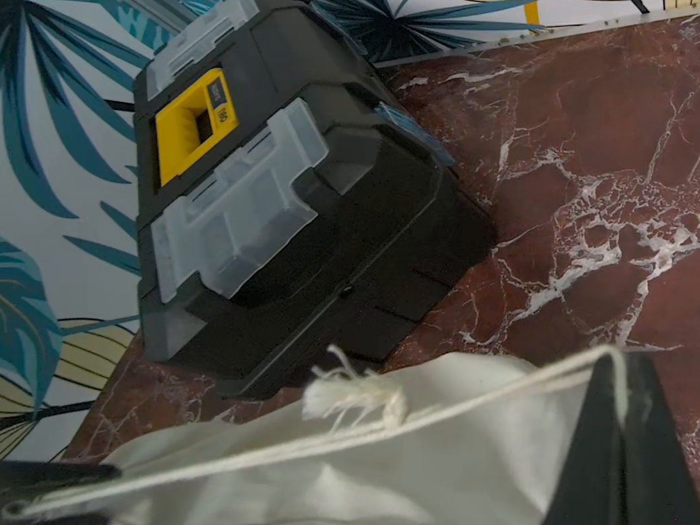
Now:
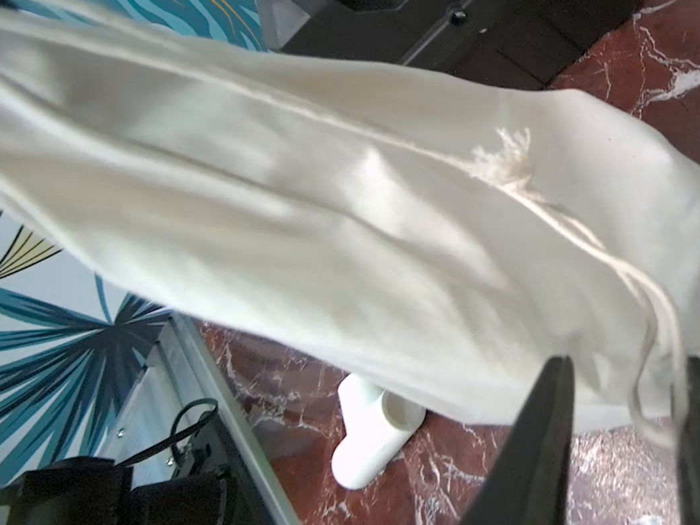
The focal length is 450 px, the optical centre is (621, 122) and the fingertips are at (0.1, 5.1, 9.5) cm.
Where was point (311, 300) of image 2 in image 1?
out of view
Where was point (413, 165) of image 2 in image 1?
[350, 459]
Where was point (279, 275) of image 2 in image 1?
out of view
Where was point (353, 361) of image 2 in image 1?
out of view
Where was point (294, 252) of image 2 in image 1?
out of view
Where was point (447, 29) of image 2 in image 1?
[335, 303]
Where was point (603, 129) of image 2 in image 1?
[476, 375]
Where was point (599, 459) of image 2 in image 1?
out of view
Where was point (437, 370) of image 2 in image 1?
out of view
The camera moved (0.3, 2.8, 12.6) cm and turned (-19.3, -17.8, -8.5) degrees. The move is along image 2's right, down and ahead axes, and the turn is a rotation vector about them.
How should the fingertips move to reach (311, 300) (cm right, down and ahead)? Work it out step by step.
In image 1: out of view, so can't triangulate
Depth by eye ~ 10.4 cm
Right of the camera ~ -7.2 cm
Down from the camera ~ 3.8 cm
From the fingertips = (right, down, depth) - fingertips = (-7.2, 3.8, 10.4) - (0.1, 5.1, 9.5) = (-7.3, -1.3, 0.9) cm
Between the fingers? no
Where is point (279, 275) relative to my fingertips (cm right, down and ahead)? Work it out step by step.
In image 1: out of view, so can't triangulate
Depth by eye ~ 10.2 cm
Right of the camera ~ -7.8 cm
Down from the camera ~ 3.2 cm
From the fingertips = (right, down, depth) - fingertips = (-7.8, 3.2, 10.2) - (0.1, 5.1, 9.5) = (-7.9, -1.9, 0.7) cm
Between the fingers? no
